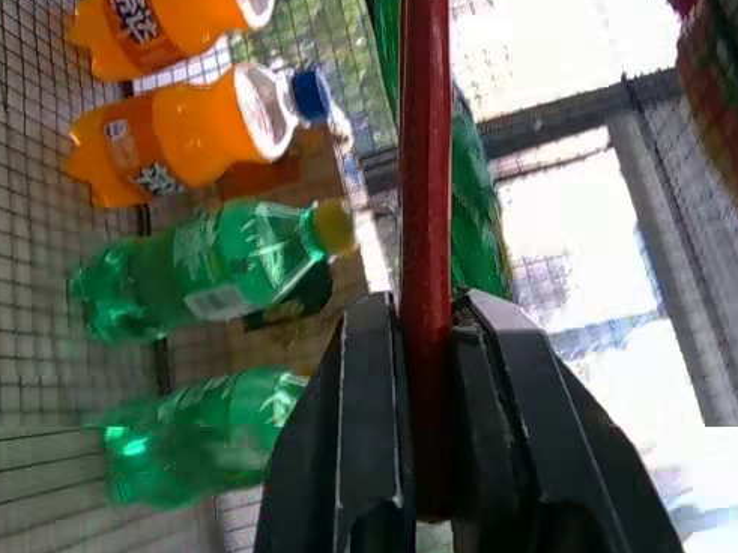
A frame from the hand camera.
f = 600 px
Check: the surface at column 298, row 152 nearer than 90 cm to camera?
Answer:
Yes.
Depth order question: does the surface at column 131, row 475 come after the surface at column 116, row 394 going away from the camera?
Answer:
No.
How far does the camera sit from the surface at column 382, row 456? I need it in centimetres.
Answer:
6.2
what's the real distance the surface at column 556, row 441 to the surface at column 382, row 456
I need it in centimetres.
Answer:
1.8
